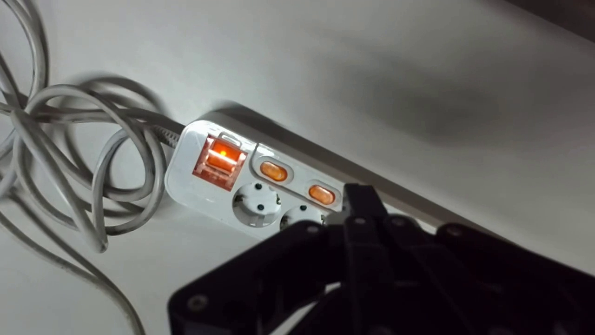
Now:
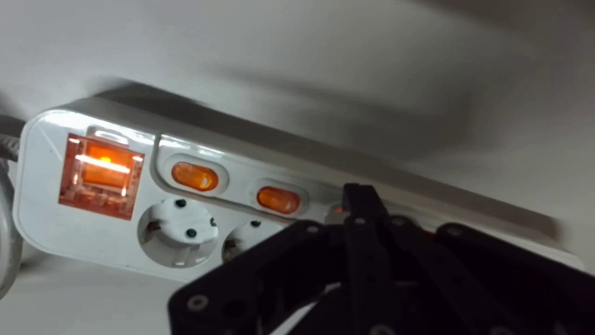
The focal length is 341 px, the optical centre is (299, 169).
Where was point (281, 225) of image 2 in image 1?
[321, 211]
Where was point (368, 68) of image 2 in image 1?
[394, 118]
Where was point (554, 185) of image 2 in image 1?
[520, 220]
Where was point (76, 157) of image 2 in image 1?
[208, 149]
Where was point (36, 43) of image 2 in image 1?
[190, 75]
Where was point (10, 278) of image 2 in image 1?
[151, 214]
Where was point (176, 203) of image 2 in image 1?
[255, 186]
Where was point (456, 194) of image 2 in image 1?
[444, 213]
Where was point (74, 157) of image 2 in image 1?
[207, 149]
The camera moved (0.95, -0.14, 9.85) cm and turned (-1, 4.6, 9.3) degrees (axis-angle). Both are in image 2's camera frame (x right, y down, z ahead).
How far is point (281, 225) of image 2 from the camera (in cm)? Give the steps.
Same point in image 1: (321, 211)
Lens distortion: small
With the camera's turn undone = (321, 211) rotated by (1, -4.6, -9.3) degrees = (300, 203)
Disparity in y = 203 − 225 = -22 px
Pixels from centre = 203 − 169 = 34 px
Depth = (focal length × move down − pixels from centre × move ahead) / disparity = (341 × (-0.14) − 34 × 9.85) / (-22) = (-47.74 − 334.9) / (-22) = -382.64 / (-22) = 17.4 cm
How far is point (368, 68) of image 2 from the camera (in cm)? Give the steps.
Same point in image 1: (394, 118)
Lens distortion: small
With the camera's turn undone = (394, 118) rotated by (1, -4.6, -9.3) degrees = (356, 101)
Disparity in y = 101 − 68 = 33 px
Pixels from centre = 101 − 169 = -68 px
Depth = (focal length × move down − pixels from centre × move ahead) / disparity = (341 × (-0.14) − (-68) × 9.85) / 33 = (-47.74 − (-669.8)) / 33 = 622.06 / 33 = 18.9 cm
